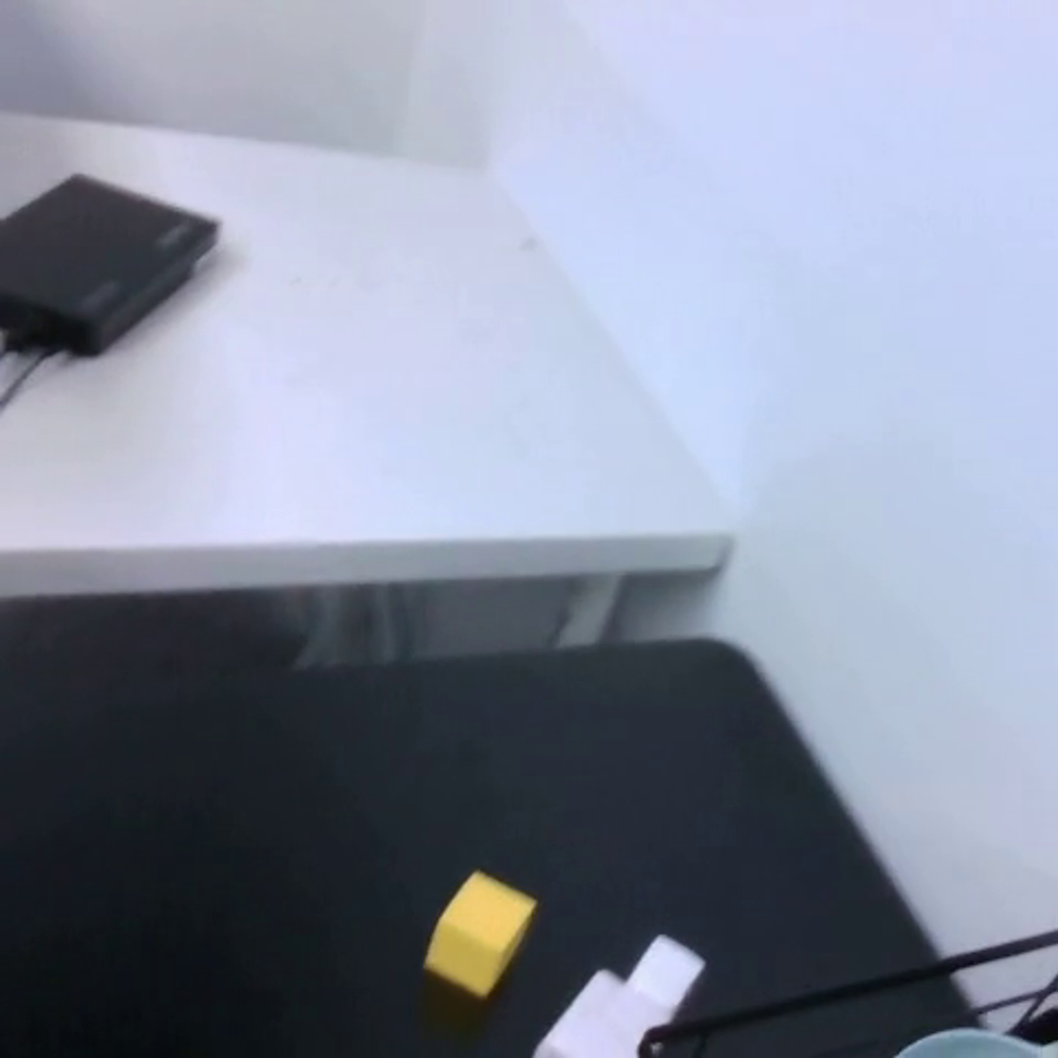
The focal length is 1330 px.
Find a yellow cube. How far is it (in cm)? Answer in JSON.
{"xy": [481, 926], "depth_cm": 65.1}
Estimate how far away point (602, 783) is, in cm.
77.8
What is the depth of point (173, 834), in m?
0.669
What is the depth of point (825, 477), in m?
0.918
